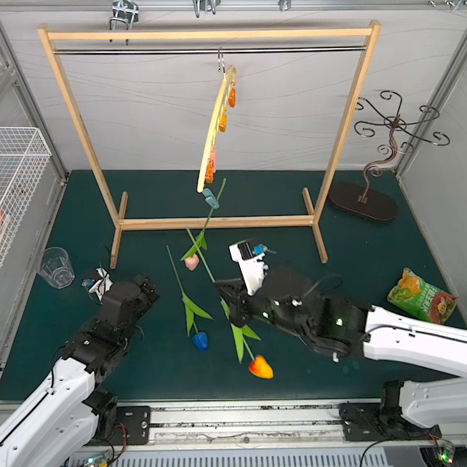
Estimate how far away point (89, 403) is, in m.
0.644
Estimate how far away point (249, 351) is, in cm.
68.0
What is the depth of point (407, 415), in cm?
62.1
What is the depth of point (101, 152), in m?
1.198
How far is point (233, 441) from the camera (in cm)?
73.9
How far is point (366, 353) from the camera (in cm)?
50.6
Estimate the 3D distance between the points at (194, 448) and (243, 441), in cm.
10.1
